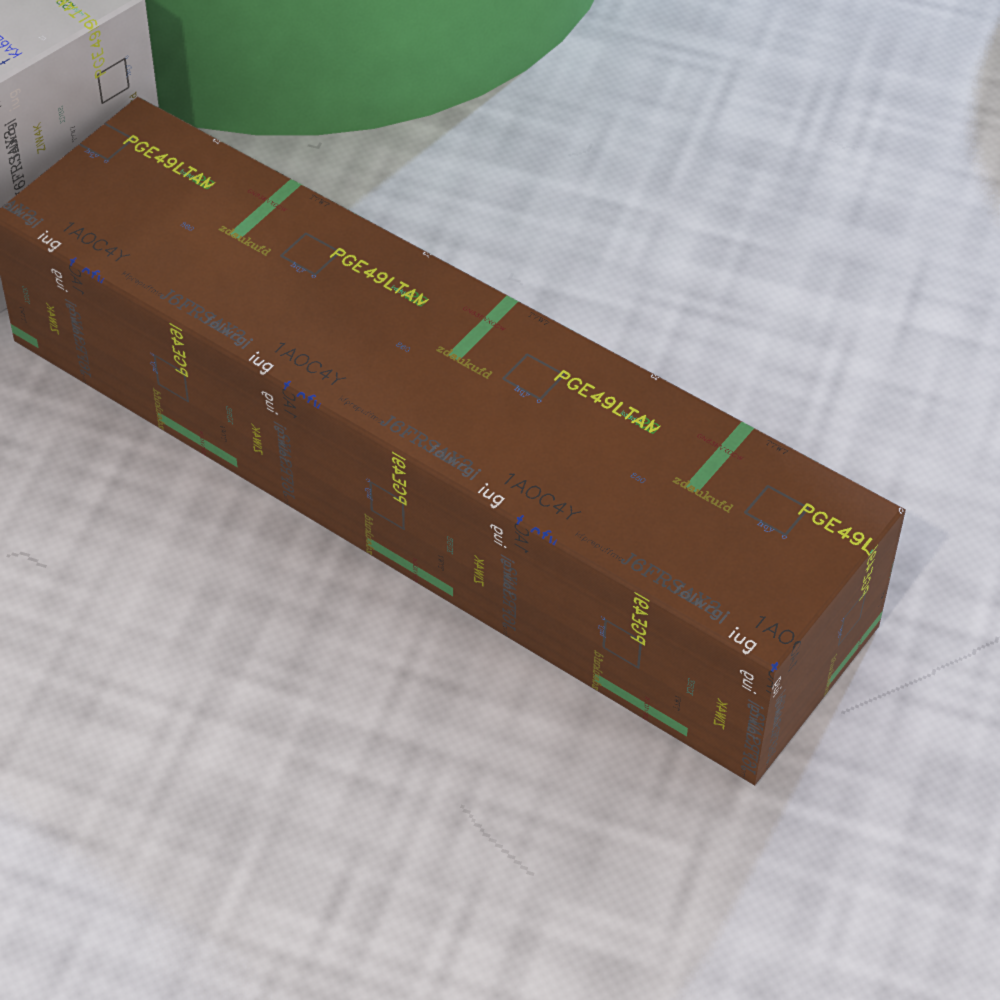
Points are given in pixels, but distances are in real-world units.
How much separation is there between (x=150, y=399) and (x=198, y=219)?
40 millimetres

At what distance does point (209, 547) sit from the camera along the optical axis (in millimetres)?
510

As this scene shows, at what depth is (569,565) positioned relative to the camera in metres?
0.463

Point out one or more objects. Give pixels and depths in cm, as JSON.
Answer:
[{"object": "box", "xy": [453, 433], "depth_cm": 47.8}]

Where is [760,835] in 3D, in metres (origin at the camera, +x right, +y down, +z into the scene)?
(0.050, 0.064, 0.468)

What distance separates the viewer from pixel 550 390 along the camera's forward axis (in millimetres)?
485

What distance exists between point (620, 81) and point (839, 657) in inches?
7.26

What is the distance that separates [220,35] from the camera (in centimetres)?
56.4

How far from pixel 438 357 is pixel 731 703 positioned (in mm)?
92

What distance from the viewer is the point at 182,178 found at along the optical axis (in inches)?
20.53

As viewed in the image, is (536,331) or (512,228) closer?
(536,331)

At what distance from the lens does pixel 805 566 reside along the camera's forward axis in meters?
0.458

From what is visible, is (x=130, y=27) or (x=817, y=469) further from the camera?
(x=130, y=27)

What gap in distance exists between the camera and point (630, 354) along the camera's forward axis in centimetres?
54.5

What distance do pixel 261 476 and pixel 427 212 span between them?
0.091 metres

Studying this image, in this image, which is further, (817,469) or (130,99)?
(130,99)

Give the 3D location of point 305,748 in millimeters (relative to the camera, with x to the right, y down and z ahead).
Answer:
(-38, 49, 479)

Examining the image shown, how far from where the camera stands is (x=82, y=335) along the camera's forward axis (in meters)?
0.523
